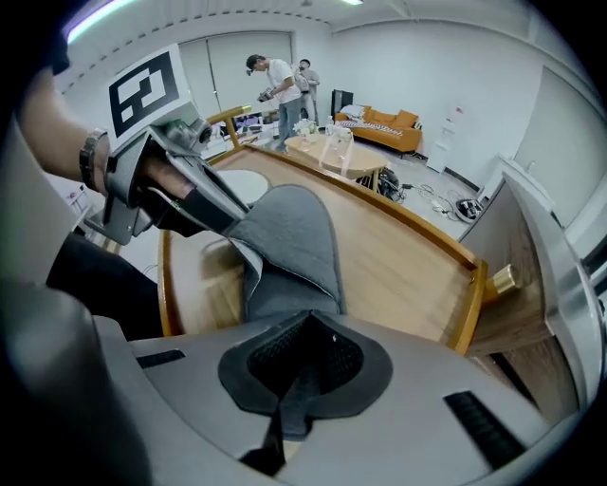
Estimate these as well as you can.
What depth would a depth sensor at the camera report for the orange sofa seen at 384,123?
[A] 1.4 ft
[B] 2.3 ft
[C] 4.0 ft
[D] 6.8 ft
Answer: D
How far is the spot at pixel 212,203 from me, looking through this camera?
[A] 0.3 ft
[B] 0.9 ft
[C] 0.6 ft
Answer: A
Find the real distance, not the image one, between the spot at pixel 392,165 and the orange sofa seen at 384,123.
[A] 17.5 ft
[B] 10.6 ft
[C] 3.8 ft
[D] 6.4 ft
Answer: C
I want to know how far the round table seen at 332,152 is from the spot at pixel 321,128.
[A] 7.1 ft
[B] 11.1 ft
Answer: B
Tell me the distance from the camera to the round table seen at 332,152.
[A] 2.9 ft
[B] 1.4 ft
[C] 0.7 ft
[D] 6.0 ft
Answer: A
